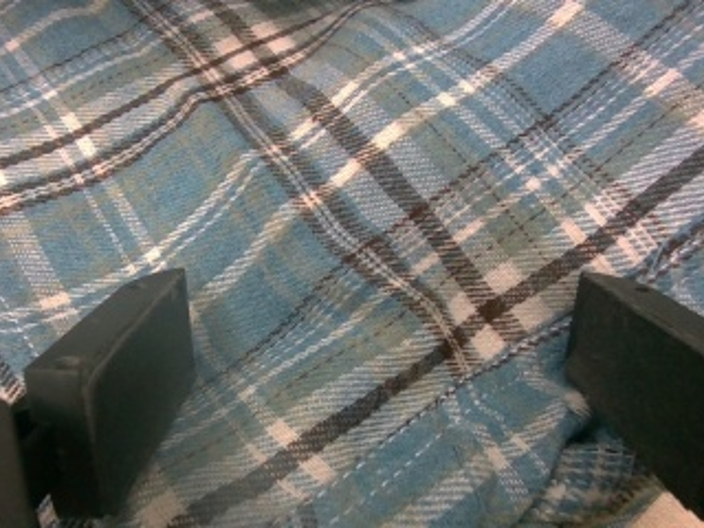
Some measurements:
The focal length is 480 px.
Operator: At which pixel can you see a plaid cloth, and how far away, in centimeters? It may not be in the frame, in which case answer 'can't see it'.
Robot: column 335, row 188, 11 centimeters
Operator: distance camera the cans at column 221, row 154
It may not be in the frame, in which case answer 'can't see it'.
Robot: can't see it
